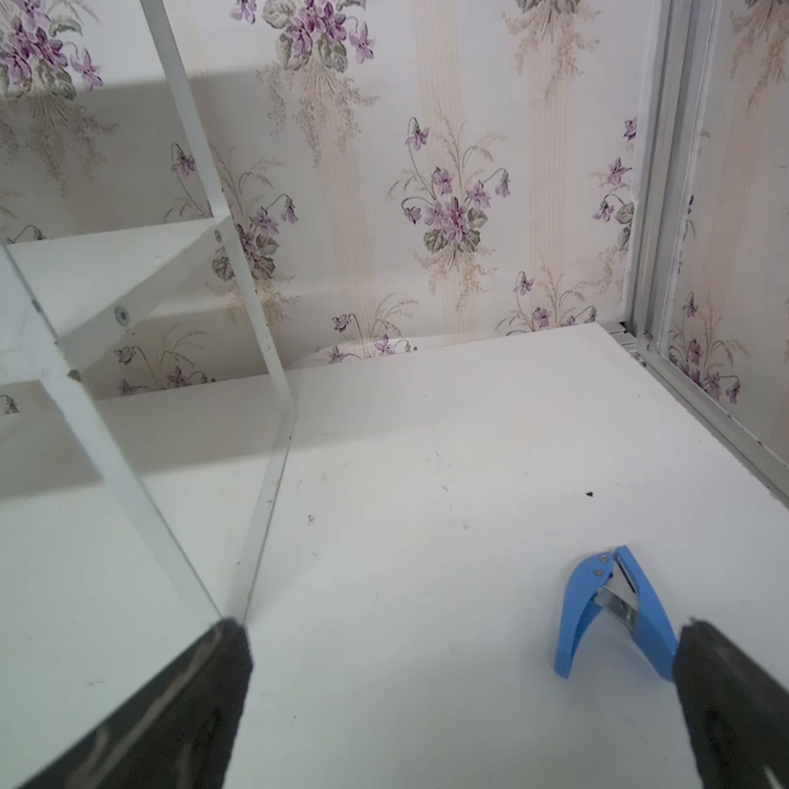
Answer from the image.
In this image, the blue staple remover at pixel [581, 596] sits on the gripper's right.
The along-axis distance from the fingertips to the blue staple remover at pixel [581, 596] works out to 9 centimetres.
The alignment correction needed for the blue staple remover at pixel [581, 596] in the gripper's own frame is 6 centimetres right and 9 centimetres down.
